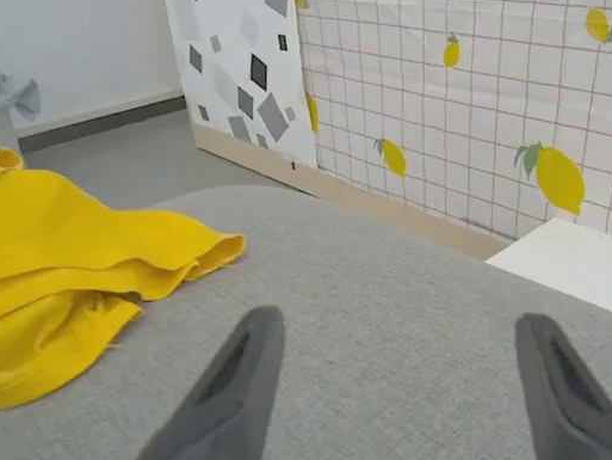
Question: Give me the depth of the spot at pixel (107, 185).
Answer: 156.5 cm from the camera.

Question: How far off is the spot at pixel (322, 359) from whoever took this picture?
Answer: The camera is 28.5 cm from the spot at pixel (322, 359).

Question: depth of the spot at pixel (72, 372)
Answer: Roughly 29.3 cm from the viewpoint.

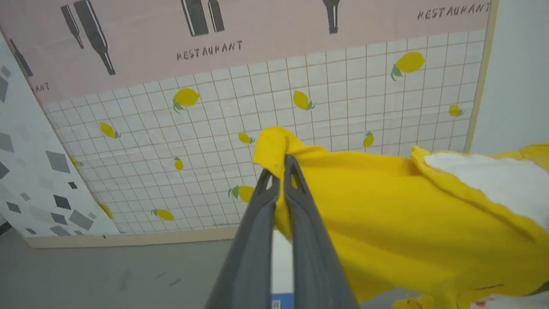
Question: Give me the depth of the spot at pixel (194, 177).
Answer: 69.2 cm from the camera.

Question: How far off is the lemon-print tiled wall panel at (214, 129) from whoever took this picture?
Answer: The camera is 61.4 cm from the lemon-print tiled wall panel at (214, 129).

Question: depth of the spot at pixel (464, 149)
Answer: Roughly 60.6 cm from the viewpoint.

